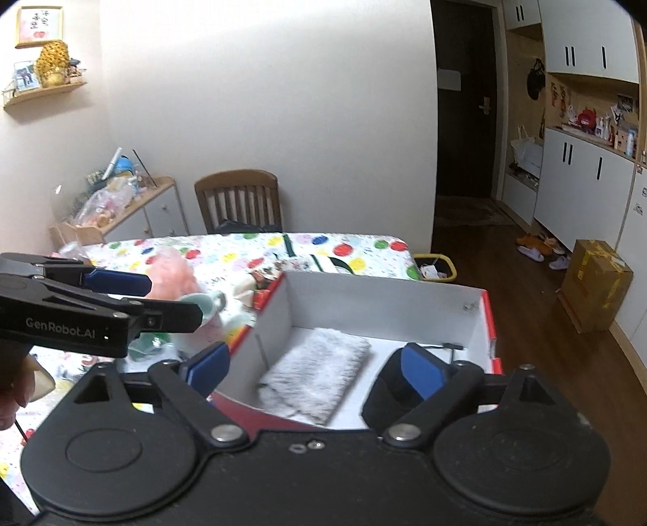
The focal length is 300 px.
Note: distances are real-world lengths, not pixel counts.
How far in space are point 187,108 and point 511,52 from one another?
271.7 centimetres

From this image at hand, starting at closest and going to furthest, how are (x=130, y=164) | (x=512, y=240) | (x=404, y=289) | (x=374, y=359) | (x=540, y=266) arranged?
1. (x=404, y=289)
2. (x=374, y=359)
3. (x=130, y=164)
4. (x=540, y=266)
5. (x=512, y=240)

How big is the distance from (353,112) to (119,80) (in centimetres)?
118.1

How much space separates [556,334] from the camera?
119.4cm

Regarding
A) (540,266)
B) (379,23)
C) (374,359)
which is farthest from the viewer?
(540,266)

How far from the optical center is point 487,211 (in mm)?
2447

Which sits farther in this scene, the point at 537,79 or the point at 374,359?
the point at 537,79

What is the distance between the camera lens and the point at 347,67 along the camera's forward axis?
1.005 metres

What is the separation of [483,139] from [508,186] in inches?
19.99

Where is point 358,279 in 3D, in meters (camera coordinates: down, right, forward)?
(0.004, 0.052, 0.377)

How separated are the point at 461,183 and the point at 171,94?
259.2 centimetres

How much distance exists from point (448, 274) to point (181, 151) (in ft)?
4.550

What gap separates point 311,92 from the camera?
42.45 inches

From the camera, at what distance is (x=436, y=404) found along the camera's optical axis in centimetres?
7.2

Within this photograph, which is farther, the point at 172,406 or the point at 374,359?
the point at 374,359

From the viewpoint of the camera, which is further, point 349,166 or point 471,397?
point 349,166

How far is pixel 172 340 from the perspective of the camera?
15.07 inches

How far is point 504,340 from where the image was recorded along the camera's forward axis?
49.06 inches

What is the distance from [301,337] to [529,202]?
2.500m

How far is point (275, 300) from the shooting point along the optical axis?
38.4 centimetres

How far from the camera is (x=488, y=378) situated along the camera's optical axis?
8.9 centimetres

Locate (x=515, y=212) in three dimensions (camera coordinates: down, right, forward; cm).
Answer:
(-58.1, 180.8, 227.0)

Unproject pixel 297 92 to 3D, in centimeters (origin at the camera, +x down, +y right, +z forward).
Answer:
(-75.8, -8.2, 108.2)
